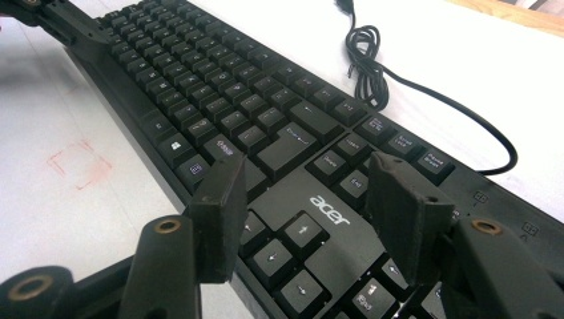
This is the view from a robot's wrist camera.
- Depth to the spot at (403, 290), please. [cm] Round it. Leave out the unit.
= 12
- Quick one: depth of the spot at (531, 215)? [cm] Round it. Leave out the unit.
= 14
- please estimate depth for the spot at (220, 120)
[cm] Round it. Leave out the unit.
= 19
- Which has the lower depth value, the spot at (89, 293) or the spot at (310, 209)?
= spot at (89, 293)
